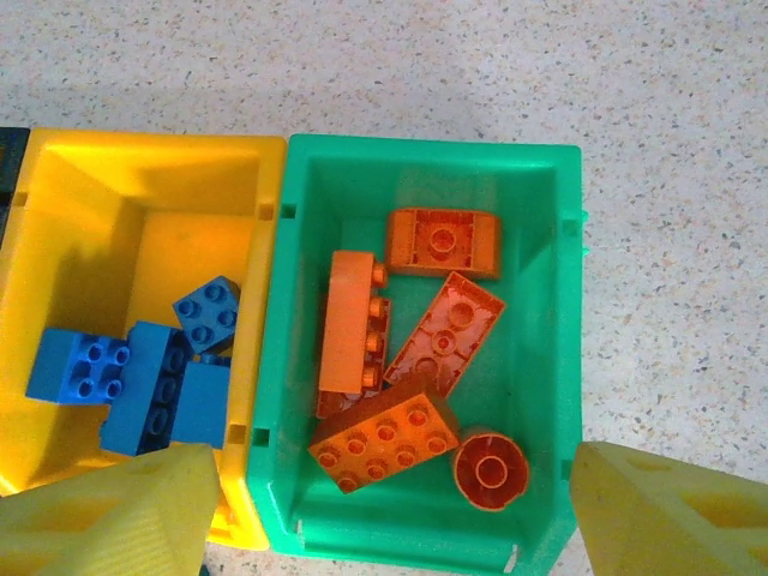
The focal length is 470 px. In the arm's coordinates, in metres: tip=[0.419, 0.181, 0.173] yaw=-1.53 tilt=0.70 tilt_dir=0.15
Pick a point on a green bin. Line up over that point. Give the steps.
Green bin: pixel (432, 162)
Going straight down, the gripper lands at: (415, 432)
Offset right in the image: about 0.010 m
Offset up in the image: about 0.108 m
Image right, in the arm's axes = (cos(yaw), sin(yaw)) = (cos(-1.53), sin(-1.53)) = (0.041, -0.999)
Image up, in the arm's axes = (-sin(yaw), cos(yaw)) = (0.999, 0.041)
Move = offset right * image right + offset up * image up = 0.010 * (0.041, -0.999) + 0.108 * (0.999, 0.041) = (0.108, -0.006) m
New position = tip + move = (0.419, 0.181) + (0.108, -0.006) = (0.527, 0.175) m
Length of the move = sqrt(0.108^2 + (-0.006)^2) = 0.108 m
Already lined up (within 0.02 m)? 0.108 >= 0.02, so no
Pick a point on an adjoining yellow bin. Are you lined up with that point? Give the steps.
Adjoining yellow bin: pixel (144, 162)
Going straight down, the gripper lands at: (415, 432)
Offset right in the image: about -0.120 m
Offset up in the image: about 0.120 m
Image right, in the arm's axes = (cos(yaw), sin(yaw)) = (cos(-1.53), sin(-1.53)) = (0.041, -0.999)
Image up, in the arm's axes = (-sin(yaw), cos(yaw)) = (0.999, 0.041)
Move = offset right * image right + offset up * image up = -0.120 * (0.041, -0.999) + 0.120 * (0.999, 0.041) = (0.115, 0.125) m
New position = tip + move = (0.419, 0.181) + (0.115, 0.125) = (0.534, 0.306) m
Length of the move = sqrt(0.115^2 + 0.125^2) = 0.170 m
Lined up (within 0.02 m)? 0.170 >= 0.02, so no
